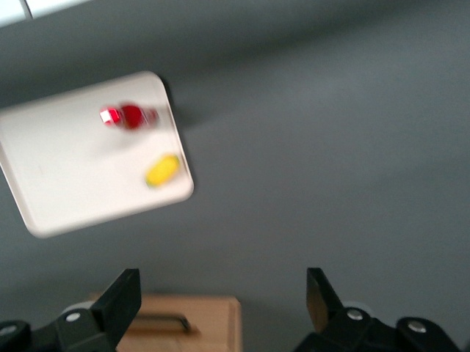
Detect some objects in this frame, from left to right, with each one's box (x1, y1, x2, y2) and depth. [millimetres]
1. white tray: [0, 73, 193, 238], 596 mm
2. red bottle: [100, 103, 158, 130], 443 mm
3. yellow oval object: [145, 154, 180, 186], 576 mm

